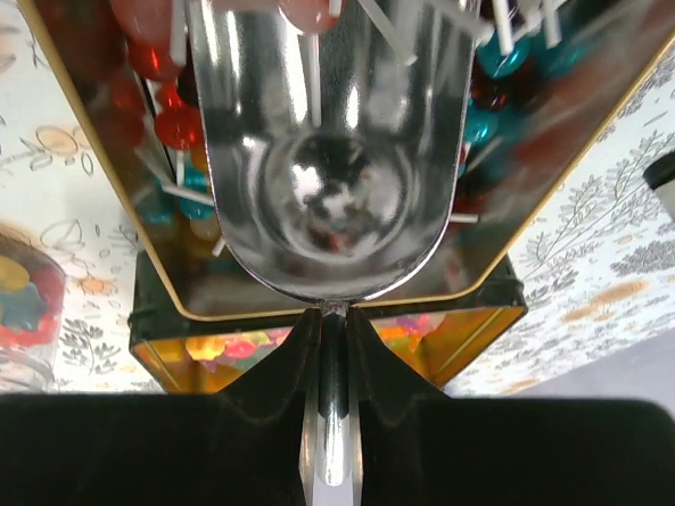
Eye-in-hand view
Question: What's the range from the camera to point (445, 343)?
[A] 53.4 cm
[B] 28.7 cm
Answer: B

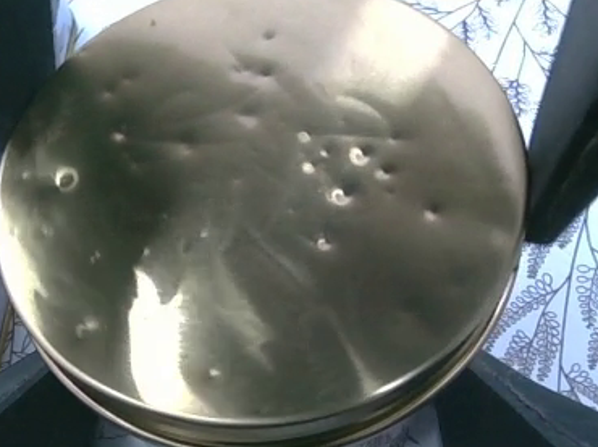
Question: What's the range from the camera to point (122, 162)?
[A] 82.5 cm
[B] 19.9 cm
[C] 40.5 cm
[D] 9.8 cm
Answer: D

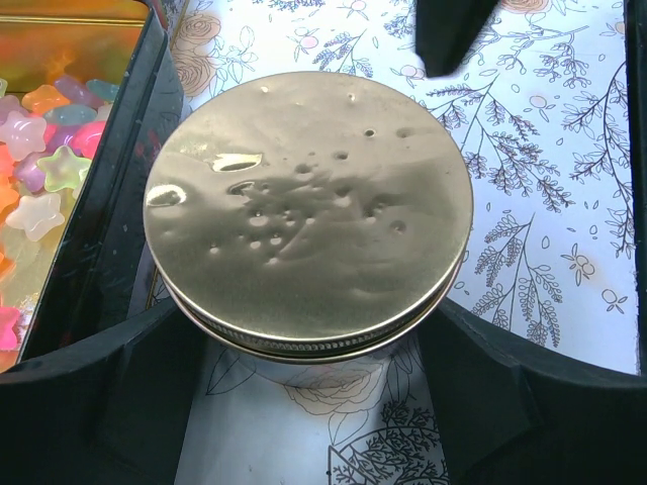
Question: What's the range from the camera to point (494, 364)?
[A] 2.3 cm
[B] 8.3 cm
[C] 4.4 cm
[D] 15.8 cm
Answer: B

